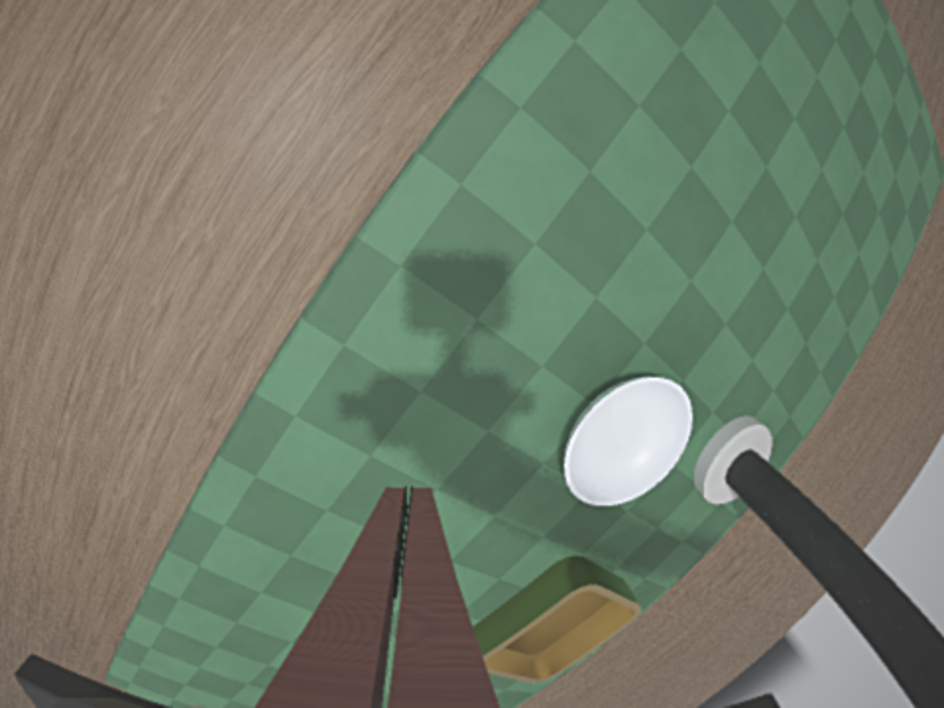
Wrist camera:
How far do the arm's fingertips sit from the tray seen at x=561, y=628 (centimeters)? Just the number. 44.8
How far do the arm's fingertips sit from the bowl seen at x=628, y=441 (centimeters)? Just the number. 28.6
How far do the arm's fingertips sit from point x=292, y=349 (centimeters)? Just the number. 18.5
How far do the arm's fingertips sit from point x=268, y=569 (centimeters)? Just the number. 29.7
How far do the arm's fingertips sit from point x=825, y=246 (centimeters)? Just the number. 44.1
